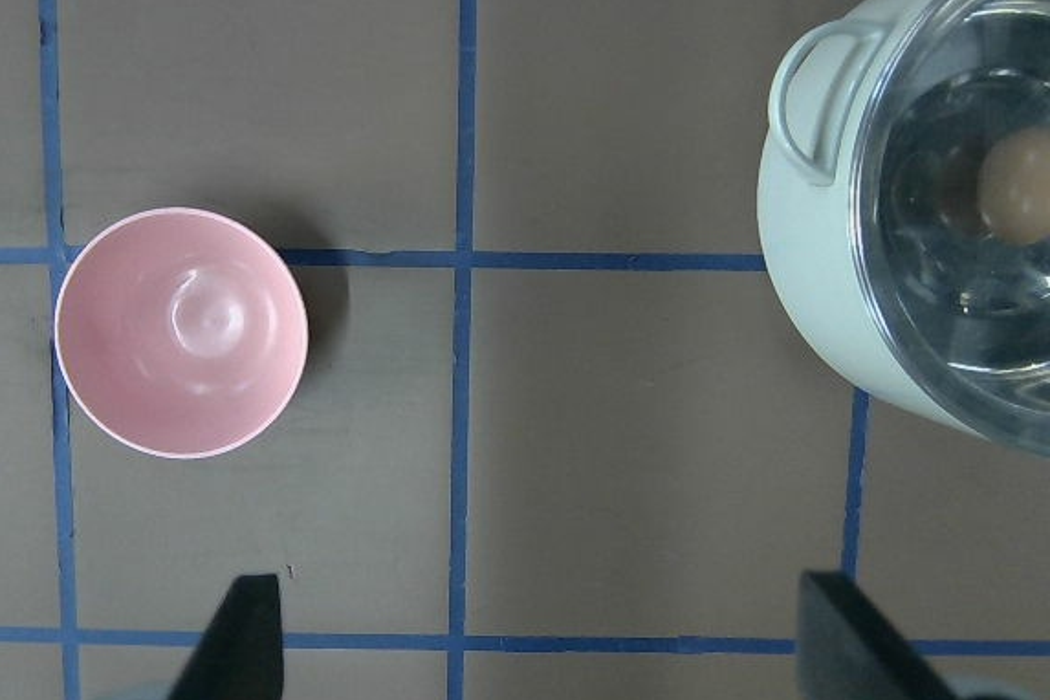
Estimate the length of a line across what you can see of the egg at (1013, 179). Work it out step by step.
Physical size ≈ 5.7 cm
Endpoints: (1013, 132), (1013, 244)
Apparent size = 244 − 132 = 112 px
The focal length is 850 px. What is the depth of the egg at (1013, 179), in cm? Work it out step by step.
Distance from the camera = focal length × physical size ÷ apparent size = 850 × 5.7 ÷ 112 = 43.3 cm
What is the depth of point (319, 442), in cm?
51.2
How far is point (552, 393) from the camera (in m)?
0.508
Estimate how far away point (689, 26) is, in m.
0.484
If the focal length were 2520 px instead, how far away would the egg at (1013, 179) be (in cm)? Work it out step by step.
Distance from the camera = focal length × physical size ÷ apparent size = 2520 × 5.7 ÷ 112 = 128.2 cm
